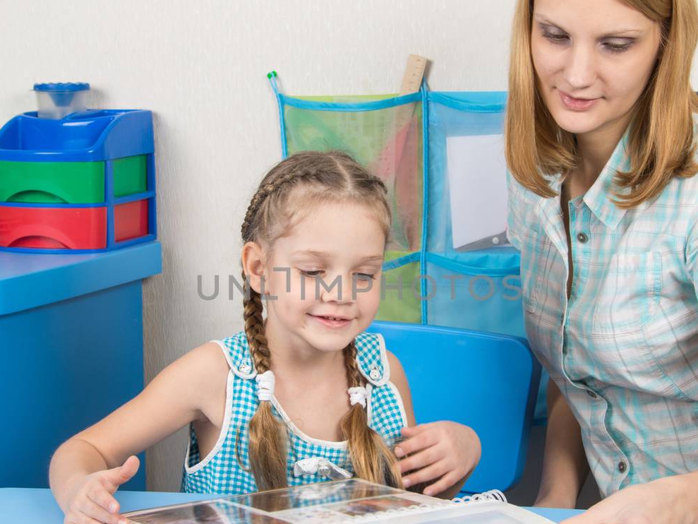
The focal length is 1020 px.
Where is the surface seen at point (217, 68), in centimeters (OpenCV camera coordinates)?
(-22, -33, 176)

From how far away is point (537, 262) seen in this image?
1374 mm

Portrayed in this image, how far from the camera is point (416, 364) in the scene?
1.47 meters

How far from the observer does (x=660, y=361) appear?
120cm

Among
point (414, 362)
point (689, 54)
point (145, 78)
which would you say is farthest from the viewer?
point (145, 78)

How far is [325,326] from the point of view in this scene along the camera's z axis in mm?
1162

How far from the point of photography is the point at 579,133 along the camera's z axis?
4.22 feet

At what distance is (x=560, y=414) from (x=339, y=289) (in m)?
0.48

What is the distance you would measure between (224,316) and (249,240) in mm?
576

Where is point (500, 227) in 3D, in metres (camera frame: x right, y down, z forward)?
(0.24, -0.06, 1.63)

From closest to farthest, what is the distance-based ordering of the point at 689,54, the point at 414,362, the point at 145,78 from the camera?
1. the point at 689,54
2. the point at 414,362
3. the point at 145,78

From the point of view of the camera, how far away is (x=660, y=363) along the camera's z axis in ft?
3.95

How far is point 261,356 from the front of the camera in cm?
124

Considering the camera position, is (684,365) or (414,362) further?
(414,362)

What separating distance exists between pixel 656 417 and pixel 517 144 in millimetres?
380

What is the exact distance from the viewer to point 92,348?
5.29 feet

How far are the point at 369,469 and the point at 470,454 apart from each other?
0.41 feet

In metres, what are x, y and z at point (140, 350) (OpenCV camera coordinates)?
(-0.36, 0.15, 1.78)

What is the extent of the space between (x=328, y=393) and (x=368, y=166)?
497 mm

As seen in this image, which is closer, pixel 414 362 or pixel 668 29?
pixel 668 29

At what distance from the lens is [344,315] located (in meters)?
1.15

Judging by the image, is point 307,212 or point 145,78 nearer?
point 307,212

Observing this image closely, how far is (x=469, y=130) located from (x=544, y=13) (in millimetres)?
449
